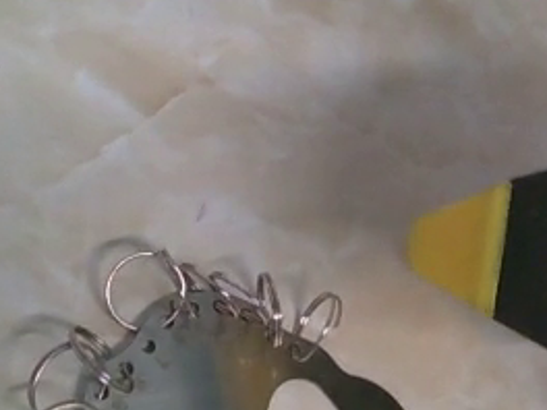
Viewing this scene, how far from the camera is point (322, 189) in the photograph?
0.290 meters

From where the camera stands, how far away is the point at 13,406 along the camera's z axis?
206 millimetres

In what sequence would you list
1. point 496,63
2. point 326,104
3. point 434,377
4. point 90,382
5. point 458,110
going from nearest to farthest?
point 90,382, point 434,377, point 326,104, point 458,110, point 496,63

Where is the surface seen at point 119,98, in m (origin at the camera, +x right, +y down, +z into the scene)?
(-0.049, -0.034, 0.264)

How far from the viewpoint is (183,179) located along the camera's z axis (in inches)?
10.35

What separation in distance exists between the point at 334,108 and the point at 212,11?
0.057m

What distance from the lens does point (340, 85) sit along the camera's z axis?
31.9 centimetres

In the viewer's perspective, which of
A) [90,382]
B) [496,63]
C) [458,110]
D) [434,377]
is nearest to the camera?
[90,382]

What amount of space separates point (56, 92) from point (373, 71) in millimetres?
134

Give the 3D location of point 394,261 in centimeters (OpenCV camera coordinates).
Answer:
(4.4, 2.1, 29.3)

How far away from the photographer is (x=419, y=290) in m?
0.293

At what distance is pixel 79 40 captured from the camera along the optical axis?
26.7 cm

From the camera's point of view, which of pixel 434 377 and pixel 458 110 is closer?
pixel 434 377

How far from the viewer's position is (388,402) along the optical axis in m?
0.264

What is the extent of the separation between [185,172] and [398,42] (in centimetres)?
13.1

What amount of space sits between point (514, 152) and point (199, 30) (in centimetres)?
15.1

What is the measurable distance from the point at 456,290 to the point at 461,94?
162mm

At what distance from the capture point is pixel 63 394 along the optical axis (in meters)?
0.214

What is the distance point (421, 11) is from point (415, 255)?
0.557 ft

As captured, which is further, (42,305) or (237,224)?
(237,224)

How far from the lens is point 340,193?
0.967 feet

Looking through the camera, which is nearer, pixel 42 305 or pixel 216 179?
pixel 42 305

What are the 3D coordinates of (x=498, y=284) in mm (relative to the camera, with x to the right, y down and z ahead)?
(57, 20, 205)
